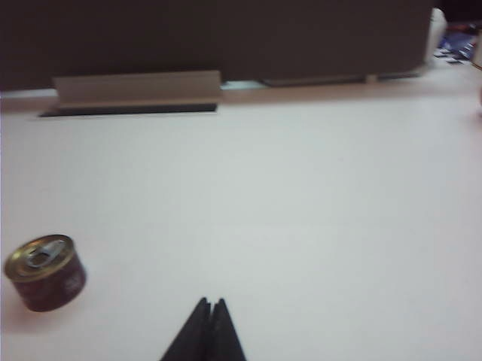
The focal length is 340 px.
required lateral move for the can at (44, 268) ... Left.
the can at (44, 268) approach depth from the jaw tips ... 13.2 centimeters.
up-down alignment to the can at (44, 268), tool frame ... Down 12.3 centimeters.
